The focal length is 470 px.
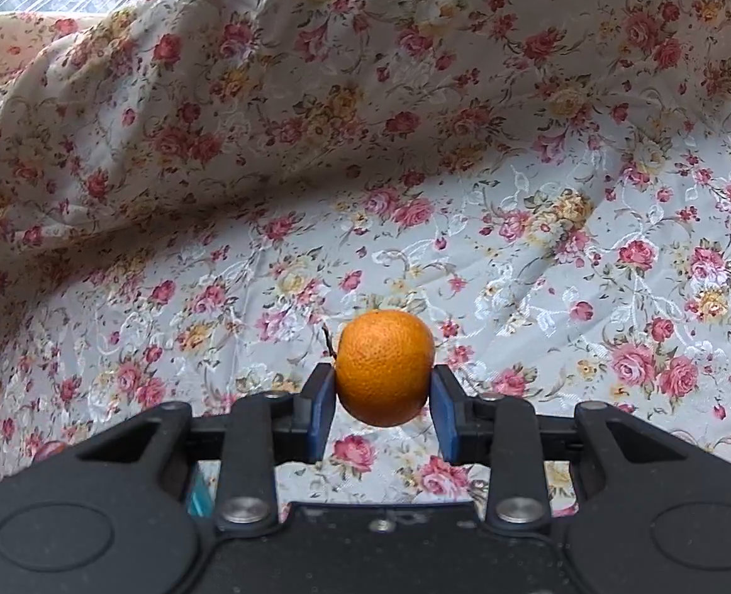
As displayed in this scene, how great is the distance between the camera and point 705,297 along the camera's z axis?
25.6cm

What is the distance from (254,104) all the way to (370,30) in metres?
0.104

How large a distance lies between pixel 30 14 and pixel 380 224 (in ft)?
1.332

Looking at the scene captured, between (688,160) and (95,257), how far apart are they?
1.855ft

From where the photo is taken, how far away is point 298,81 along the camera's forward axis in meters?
0.303

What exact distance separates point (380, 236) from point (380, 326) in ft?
0.692

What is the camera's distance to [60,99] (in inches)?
12.47

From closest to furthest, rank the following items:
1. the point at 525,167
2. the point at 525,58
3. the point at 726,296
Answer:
the point at 726,296
the point at 525,58
the point at 525,167

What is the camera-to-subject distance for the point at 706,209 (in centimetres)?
28.1

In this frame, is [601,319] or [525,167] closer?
[601,319]

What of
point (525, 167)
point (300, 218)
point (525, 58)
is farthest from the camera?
point (300, 218)

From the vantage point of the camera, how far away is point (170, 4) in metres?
0.270

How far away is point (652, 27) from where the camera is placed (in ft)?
0.839

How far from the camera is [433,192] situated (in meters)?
0.354

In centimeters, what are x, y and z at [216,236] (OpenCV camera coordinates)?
(-12.9, -5.1, 39.1)

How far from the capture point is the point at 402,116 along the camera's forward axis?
0.332 meters

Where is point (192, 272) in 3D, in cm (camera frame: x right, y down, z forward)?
(-14.8, -2.0, 38.3)

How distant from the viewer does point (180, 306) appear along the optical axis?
371 millimetres

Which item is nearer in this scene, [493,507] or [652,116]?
[493,507]

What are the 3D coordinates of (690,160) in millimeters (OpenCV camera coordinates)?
(264, -107, 303)

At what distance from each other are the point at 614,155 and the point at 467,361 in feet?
0.637

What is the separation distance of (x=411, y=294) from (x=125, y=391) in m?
0.247

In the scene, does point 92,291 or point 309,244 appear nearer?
point 309,244
